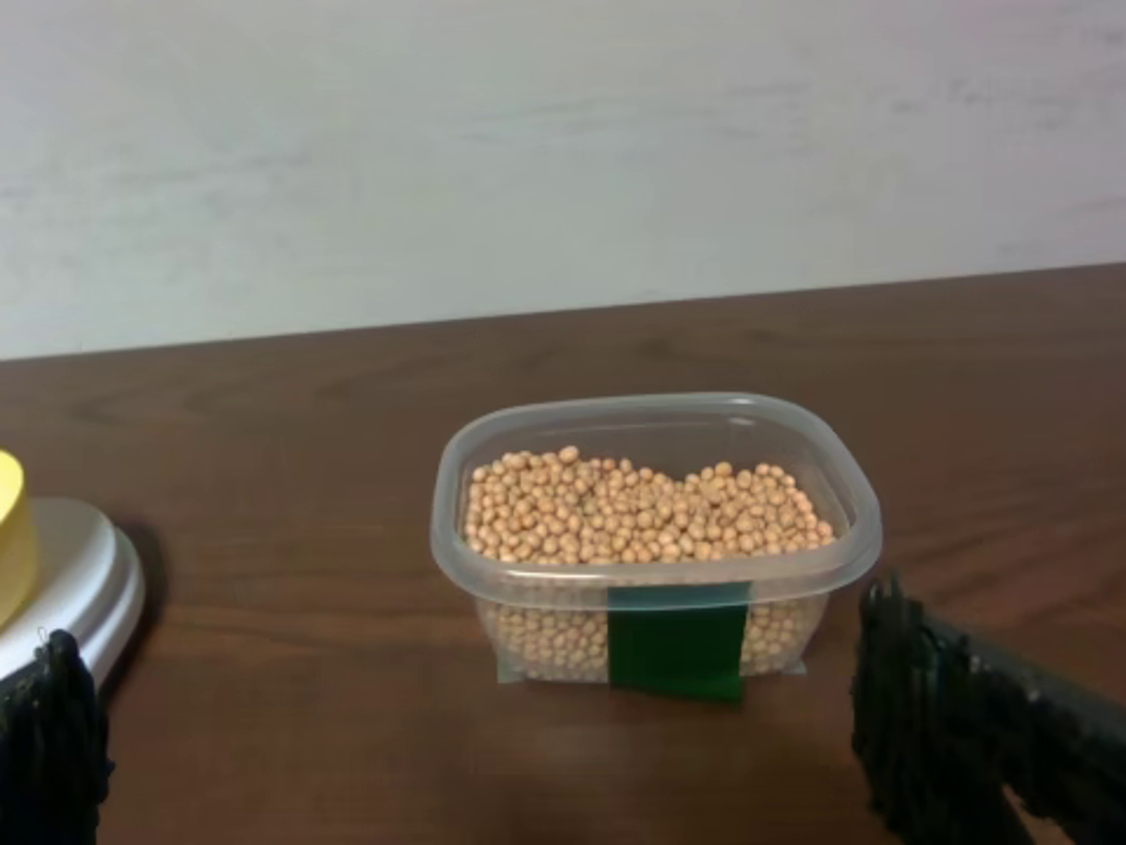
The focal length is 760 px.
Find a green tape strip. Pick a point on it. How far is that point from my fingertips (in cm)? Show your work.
Where the fingertips would meet: pixel (449, 698), depth ≈ 9.5 cm
Green tape strip: pixel (674, 646), depth ≈ 27.2 cm
Ahead = object depth - fingertip depth = 27.2 - 9.5 = 17.7 cm
Right of the fingertips ≈ 8.0 cm
Down from the fingertips ≈ 4.7 cm
Total distance = √(ahead² + right² + down²) = √(17.7² + 8.0² + 4.7²) = 20.0 cm
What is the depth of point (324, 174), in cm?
56.9
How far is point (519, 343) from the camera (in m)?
0.566
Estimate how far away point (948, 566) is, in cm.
32.7
